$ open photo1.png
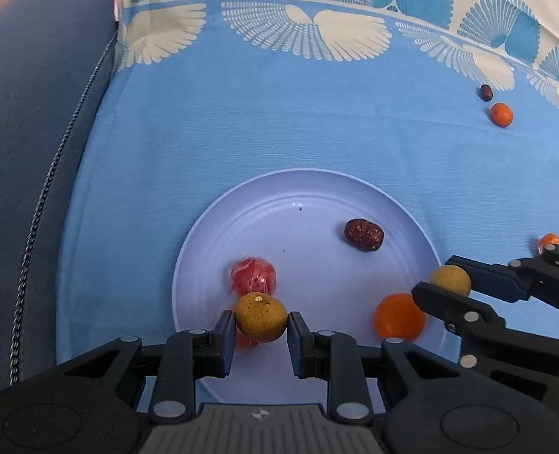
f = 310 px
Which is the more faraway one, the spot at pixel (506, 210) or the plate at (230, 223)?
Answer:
the spot at pixel (506, 210)
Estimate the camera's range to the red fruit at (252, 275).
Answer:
7.8 inches
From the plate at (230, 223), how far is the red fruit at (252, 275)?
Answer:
2.0 inches
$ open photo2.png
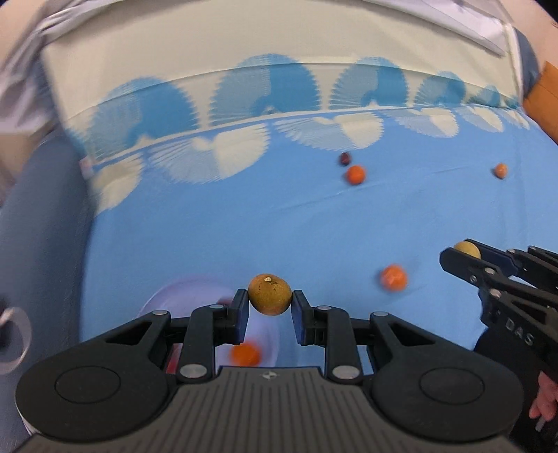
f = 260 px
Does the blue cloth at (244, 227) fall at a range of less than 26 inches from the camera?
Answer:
yes
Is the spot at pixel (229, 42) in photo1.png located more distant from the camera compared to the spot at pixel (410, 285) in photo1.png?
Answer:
yes
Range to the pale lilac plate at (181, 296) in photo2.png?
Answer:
13.5 inches
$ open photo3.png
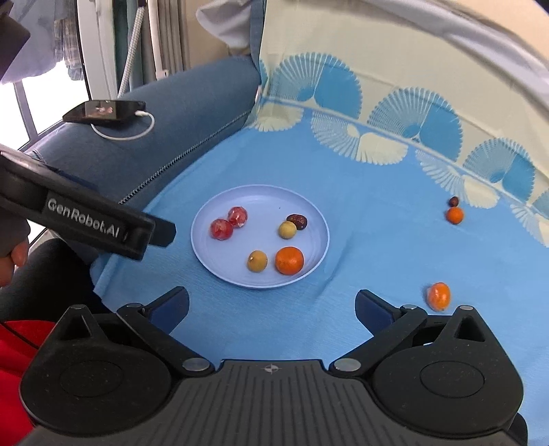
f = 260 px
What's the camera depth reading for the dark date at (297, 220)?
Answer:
15.1 inches
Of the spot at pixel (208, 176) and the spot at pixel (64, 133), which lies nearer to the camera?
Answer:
the spot at pixel (64, 133)
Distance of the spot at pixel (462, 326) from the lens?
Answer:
2.8 inches
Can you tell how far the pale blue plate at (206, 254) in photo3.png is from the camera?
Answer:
13.6 inches
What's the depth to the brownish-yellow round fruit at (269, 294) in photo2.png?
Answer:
5.6 inches
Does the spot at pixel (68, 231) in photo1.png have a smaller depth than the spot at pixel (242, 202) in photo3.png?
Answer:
yes
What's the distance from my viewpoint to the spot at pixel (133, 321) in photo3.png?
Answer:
3.0 inches
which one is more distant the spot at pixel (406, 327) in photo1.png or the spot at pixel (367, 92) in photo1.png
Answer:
the spot at pixel (367, 92) in photo1.png
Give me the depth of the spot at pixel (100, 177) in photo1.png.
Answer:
9.7 inches
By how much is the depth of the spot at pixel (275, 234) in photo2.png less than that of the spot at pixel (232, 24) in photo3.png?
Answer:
6.9 inches
